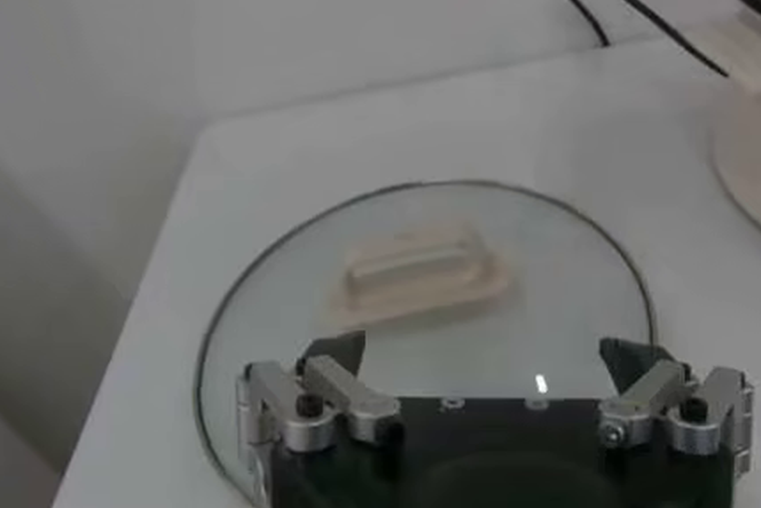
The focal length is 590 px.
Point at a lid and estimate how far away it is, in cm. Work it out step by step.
Location: (483, 283)
Edges: (195, 376), (626, 256)
Span in the image = sqrt((626 - 195)^2 + (376 - 256)^2) = 447 px
Actual span: about 28.1 cm
Depth = focal length * actual span / span in the image = 590 * 28.1 / 447 = 37.1 cm
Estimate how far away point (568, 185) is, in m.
0.46
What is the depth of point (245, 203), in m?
0.49
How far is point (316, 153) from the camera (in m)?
0.55
